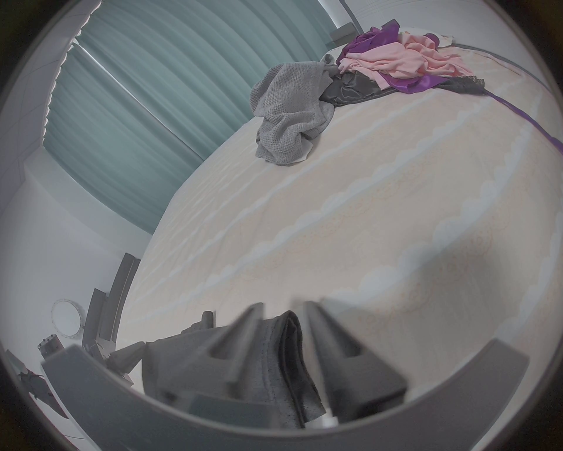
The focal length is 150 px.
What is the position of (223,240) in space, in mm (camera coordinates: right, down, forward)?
(-85, 21, 214)

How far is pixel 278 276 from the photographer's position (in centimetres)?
12.9

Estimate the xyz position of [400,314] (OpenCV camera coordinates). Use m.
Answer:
(0.068, 0.050, 0.065)

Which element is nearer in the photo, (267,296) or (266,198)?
(267,296)

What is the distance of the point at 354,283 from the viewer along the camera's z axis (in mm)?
91

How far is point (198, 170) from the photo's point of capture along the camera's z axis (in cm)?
99.5

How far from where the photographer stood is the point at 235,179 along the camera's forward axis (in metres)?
0.323

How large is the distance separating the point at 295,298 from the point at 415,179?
0.137 m

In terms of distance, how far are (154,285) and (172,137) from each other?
4.764 ft

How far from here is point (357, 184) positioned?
130mm

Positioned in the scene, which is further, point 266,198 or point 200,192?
point 200,192

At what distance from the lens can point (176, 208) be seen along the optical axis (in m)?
0.661

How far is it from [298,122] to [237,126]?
4.323ft

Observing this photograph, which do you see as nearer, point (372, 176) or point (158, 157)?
point (372, 176)

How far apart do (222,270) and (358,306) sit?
0.513 feet

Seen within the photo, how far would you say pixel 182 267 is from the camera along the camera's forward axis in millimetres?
256

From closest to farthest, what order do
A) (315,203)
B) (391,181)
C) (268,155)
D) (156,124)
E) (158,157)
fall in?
(391,181) → (315,203) → (268,155) → (156,124) → (158,157)

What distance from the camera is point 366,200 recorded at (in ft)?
0.382

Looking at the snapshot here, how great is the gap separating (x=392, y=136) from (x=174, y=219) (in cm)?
72.2

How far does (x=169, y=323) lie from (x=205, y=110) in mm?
1501

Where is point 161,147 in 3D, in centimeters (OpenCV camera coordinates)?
(-118.9, -77.6, 116.4)

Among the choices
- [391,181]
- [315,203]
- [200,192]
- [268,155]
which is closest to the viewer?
[391,181]

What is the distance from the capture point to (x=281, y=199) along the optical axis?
0.184 meters
